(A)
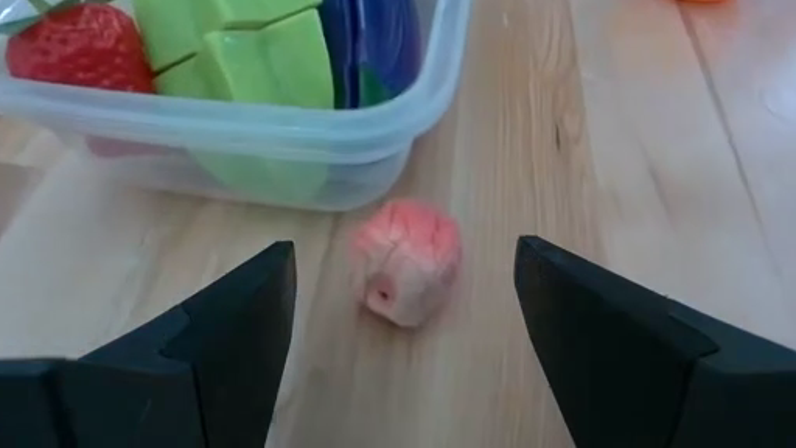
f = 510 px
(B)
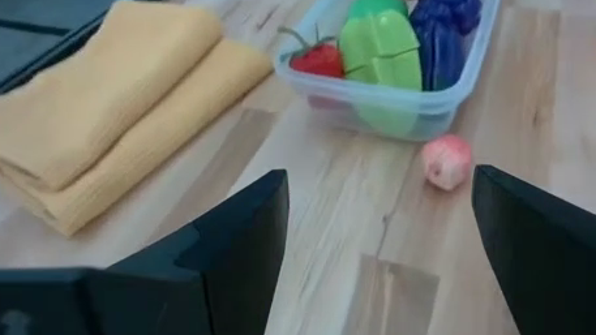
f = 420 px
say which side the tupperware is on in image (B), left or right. right
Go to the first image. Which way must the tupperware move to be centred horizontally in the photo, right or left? right
